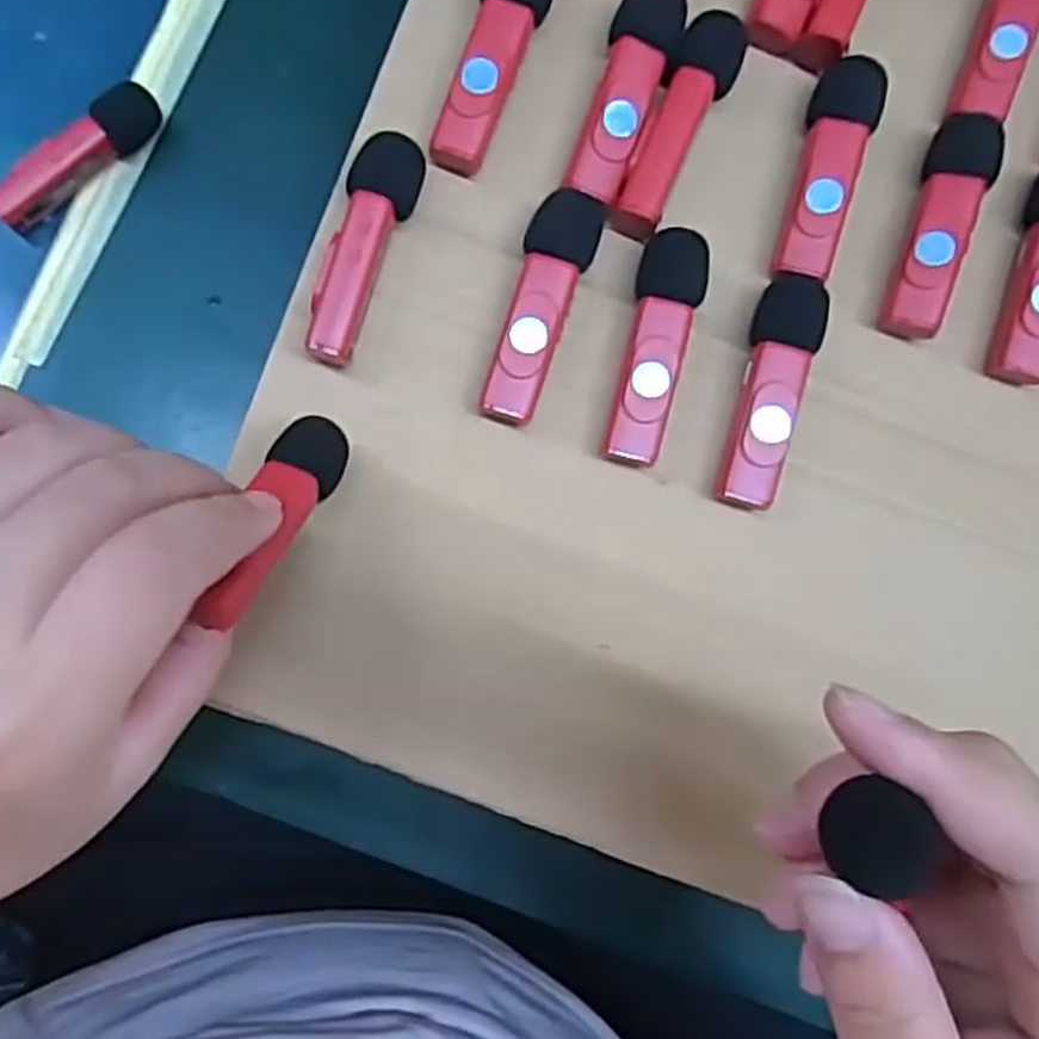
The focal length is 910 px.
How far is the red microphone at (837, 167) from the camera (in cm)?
26.1
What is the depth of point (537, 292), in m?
0.246
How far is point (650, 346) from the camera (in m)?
0.247
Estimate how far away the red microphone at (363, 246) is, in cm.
25.0
